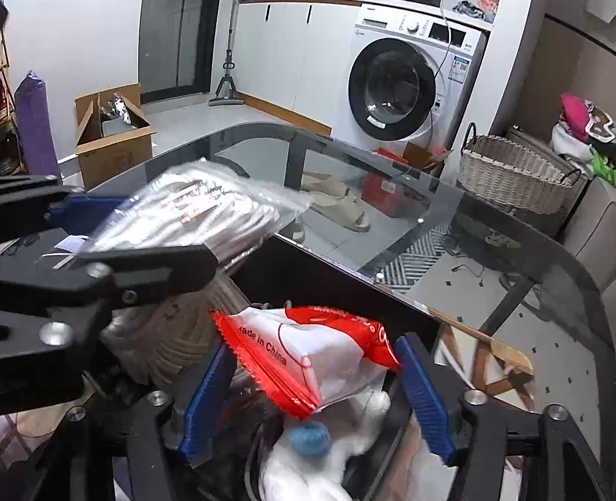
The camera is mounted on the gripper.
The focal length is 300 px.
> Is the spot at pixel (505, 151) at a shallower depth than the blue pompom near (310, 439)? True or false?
false
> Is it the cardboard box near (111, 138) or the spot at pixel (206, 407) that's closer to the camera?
the spot at pixel (206, 407)
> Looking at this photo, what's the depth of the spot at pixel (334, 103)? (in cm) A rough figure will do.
156 centimetres
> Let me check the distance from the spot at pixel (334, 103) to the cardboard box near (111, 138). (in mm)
1164 millimetres
